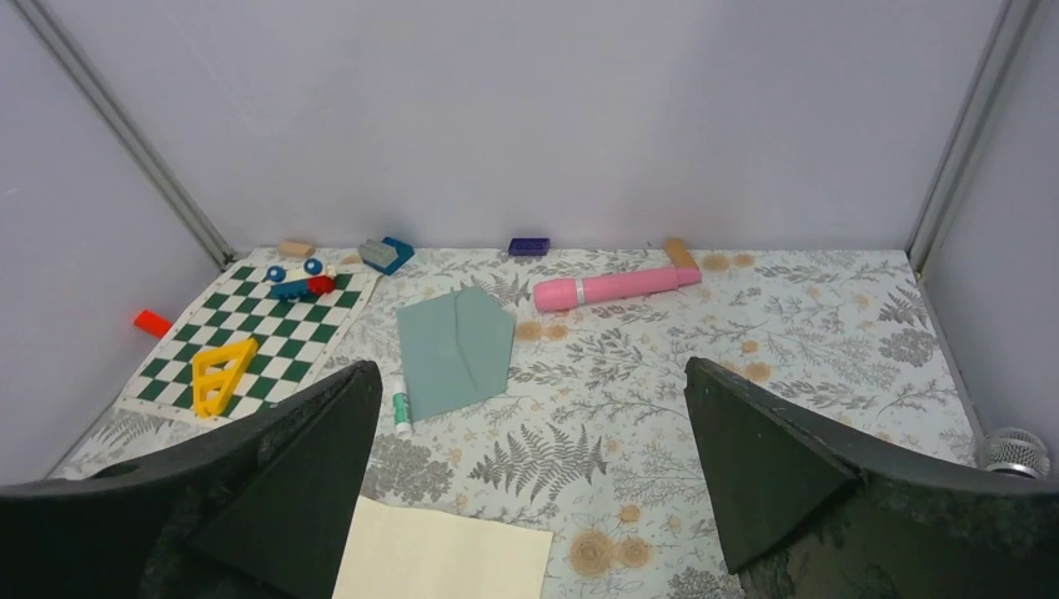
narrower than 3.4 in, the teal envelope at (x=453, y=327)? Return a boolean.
false
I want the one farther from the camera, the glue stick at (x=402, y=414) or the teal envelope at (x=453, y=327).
the teal envelope
